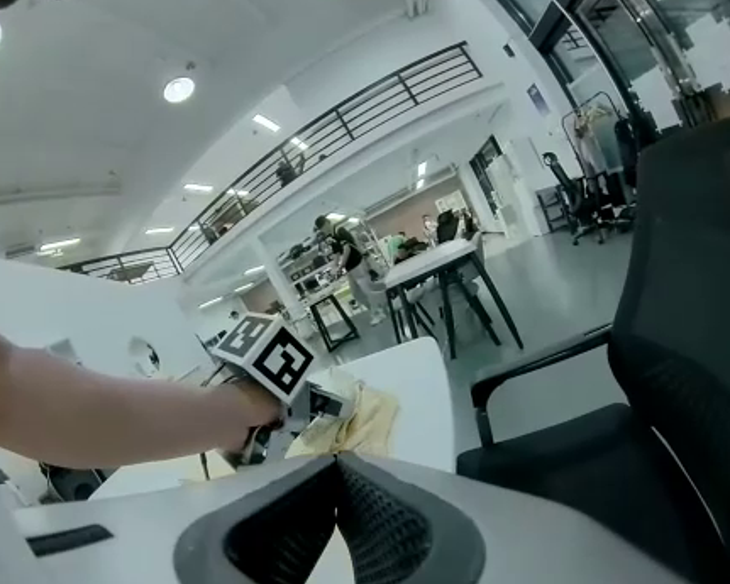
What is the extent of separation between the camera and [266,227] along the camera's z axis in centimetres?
494.9

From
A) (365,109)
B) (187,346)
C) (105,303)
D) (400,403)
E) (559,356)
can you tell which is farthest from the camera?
(365,109)

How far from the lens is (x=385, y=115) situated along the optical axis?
4308mm

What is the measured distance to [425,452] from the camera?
27.7cm

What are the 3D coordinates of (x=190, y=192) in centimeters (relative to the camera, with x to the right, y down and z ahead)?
(-547.7, -336.7, 700.3)

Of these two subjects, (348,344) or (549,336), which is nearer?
(549,336)

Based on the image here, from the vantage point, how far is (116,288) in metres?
2.73

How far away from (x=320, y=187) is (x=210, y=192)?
17.631 ft

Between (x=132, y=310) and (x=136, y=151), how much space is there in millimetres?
4204

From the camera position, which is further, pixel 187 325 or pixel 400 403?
pixel 187 325

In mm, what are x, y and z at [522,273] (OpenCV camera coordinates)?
(1914, -259, 2924)

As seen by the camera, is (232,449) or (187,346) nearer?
(232,449)

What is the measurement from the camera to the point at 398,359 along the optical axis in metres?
0.57

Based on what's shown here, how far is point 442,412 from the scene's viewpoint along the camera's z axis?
0.34 metres

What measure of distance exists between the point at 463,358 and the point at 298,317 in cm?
400.1

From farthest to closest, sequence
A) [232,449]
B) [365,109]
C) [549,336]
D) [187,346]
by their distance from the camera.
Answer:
[365,109], [187,346], [549,336], [232,449]

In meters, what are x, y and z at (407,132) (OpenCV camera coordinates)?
(0.763, -2.763, 4.167)

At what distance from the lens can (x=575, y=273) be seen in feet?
7.22

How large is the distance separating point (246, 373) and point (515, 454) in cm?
61.8

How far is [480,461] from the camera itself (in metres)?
0.52

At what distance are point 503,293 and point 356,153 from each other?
3.41 m

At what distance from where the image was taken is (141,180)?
5024 mm

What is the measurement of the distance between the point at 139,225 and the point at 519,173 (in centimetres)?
990.1
